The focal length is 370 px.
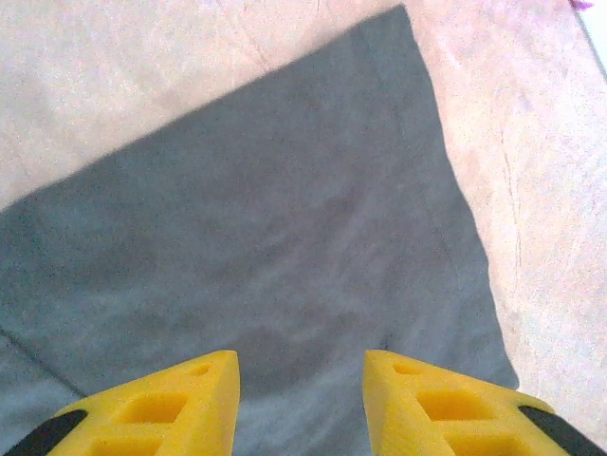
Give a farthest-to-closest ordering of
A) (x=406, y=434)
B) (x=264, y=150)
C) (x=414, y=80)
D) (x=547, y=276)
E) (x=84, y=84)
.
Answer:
(x=547, y=276)
(x=414, y=80)
(x=264, y=150)
(x=84, y=84)
(x=406, y=434)

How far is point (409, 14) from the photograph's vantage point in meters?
0.16

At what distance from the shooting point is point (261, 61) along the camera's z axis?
141 mm

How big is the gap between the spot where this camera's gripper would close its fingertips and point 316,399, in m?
0.09

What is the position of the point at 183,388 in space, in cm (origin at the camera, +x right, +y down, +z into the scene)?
(-2.2, 3.0, 7.1)

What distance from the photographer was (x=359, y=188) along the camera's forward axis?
0.16m

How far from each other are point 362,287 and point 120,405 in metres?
0.12

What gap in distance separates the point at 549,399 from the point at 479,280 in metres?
0.10

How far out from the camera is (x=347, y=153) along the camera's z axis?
159 mm

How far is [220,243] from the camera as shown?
0.14 meters

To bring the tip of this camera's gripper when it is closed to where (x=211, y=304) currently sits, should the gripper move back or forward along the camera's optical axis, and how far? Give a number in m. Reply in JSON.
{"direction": "forward", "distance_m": 0.052}

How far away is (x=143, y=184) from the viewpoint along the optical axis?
131mm

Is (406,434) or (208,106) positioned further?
(208,106)

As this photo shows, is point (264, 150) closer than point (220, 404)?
No

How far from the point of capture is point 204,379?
74mm

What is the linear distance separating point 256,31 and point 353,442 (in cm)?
18.6

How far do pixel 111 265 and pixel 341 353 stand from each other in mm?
104

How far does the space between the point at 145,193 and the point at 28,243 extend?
0.04 meters

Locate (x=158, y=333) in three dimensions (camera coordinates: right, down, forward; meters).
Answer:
(-0.052, 0.039, 0.139)

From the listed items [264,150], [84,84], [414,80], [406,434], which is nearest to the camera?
[406,434]

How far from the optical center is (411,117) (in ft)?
0.55

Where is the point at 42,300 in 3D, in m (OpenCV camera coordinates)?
(-0.086, 0.024, 0.124)

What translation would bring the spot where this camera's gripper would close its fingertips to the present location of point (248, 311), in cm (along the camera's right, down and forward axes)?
(-2.1, -0.2, 5.8)

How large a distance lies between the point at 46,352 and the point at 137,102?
0.300 feet

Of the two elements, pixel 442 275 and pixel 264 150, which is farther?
pixel 442 275

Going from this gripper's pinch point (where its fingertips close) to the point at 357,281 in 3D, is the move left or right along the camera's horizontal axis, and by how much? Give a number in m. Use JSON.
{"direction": "right", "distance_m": 0.026}

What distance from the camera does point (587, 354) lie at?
23.9 centimetres
